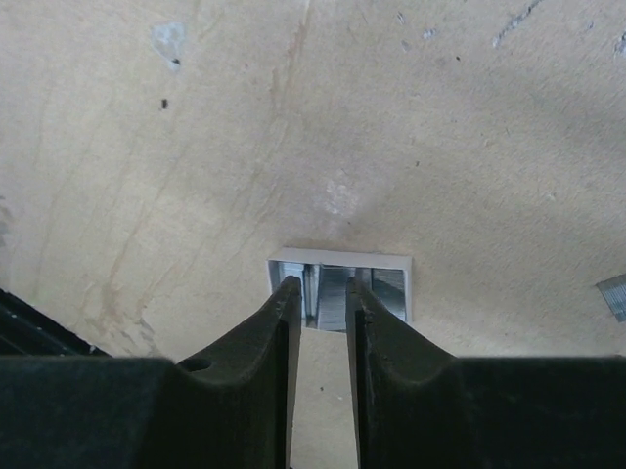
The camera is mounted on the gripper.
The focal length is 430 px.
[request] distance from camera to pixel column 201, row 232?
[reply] 19.1 centimeters
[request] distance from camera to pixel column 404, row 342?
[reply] 8.6 centimeters
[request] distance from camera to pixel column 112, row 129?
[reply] 18.9 centimeters
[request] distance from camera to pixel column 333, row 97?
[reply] 14.8 centimeters
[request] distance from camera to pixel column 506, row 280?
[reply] 14.7 centimeters
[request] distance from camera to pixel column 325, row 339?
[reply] 18.6 centimeters
